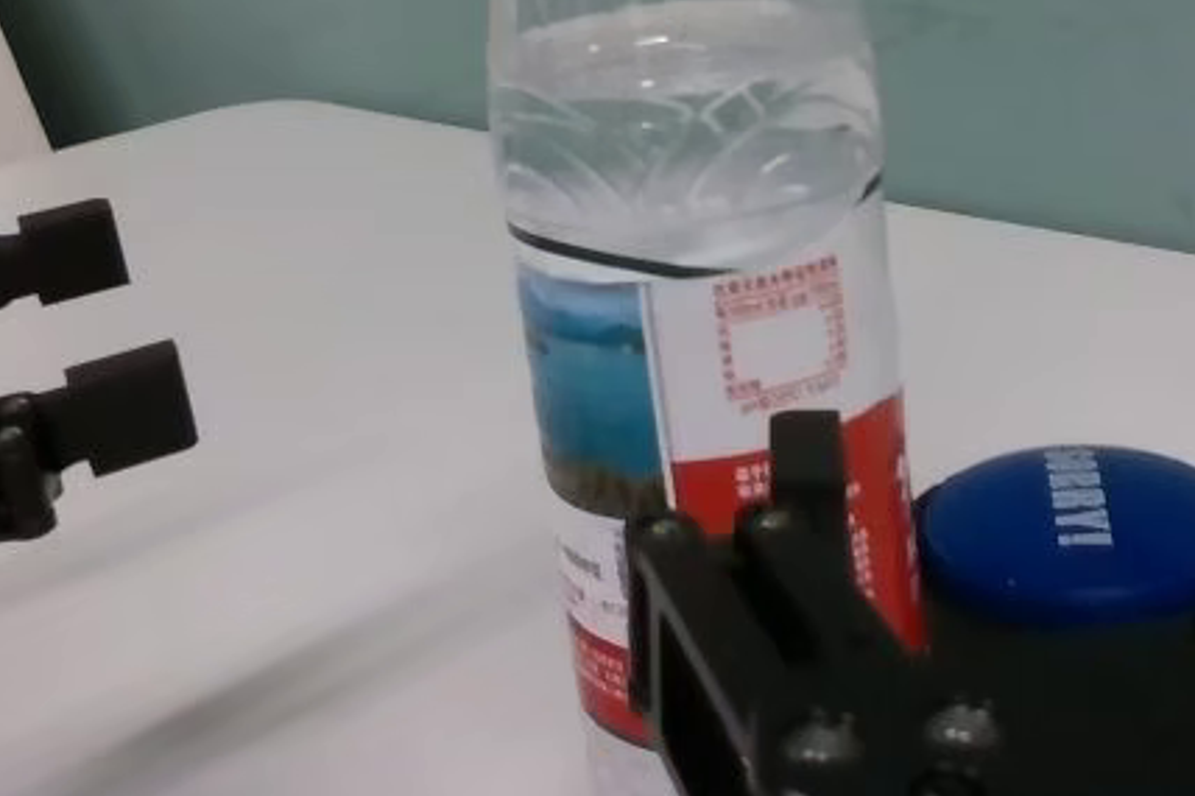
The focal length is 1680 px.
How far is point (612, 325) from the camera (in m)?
0.260
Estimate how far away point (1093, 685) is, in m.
0.113
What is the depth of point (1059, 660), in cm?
11.6
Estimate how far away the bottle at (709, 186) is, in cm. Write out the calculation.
Actual span ≈ 6.0 cm
Edge pixels: (510, 217), (879, 160)
Span in pixels = √((879 − 510)² + (217 − 160)²) = 373 px
Distance = focal length × actual span ÷ span in pixels = 1680 × 6.0 ÷ 373 = 27.0 cm
